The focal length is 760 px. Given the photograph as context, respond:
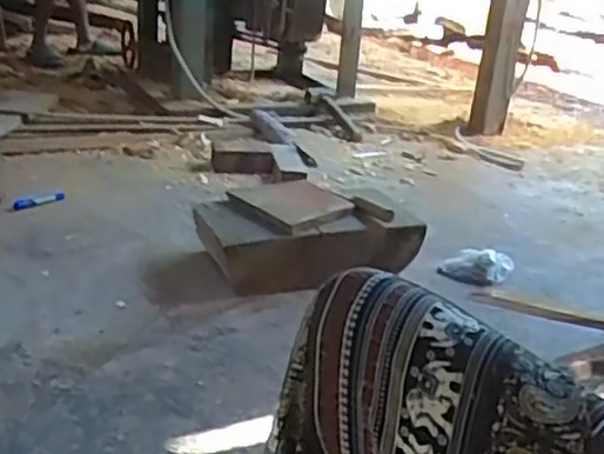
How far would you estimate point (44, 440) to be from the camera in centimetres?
107.4

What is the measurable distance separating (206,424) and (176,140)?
1471 millimetres

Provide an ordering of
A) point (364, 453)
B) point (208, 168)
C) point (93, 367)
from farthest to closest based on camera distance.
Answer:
point (208, 168), point (93, 367), point (364, 453)

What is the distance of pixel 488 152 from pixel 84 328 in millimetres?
1718

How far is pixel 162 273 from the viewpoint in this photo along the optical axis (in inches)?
63.92

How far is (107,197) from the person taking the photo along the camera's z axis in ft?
6.480

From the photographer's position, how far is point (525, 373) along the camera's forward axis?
45.2 centimetres

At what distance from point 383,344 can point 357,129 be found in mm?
2351

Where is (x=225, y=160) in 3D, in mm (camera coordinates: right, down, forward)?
(-229, -198, 2251)

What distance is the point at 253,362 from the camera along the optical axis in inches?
51.48

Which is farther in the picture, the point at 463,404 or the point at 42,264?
the point at 42,264

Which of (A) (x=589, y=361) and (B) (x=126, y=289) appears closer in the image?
(A) (x=589, y=361)

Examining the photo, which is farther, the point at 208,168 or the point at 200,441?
the point at 208,168

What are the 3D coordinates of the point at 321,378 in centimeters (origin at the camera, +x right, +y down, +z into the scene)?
(1.3, 10.0, 49.9)

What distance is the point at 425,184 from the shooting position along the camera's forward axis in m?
2.316

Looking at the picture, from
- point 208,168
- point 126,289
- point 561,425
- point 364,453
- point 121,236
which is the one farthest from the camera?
point 208,168

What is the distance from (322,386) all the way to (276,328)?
3.064ft

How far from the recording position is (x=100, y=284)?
1537 mm

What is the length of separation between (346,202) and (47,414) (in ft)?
2.562

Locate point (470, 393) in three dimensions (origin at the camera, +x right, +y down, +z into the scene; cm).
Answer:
(10.0, 9.9, 44.8)

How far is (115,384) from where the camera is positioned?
3.983 ft

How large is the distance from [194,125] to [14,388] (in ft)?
5.067

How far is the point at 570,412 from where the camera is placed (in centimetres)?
43.3
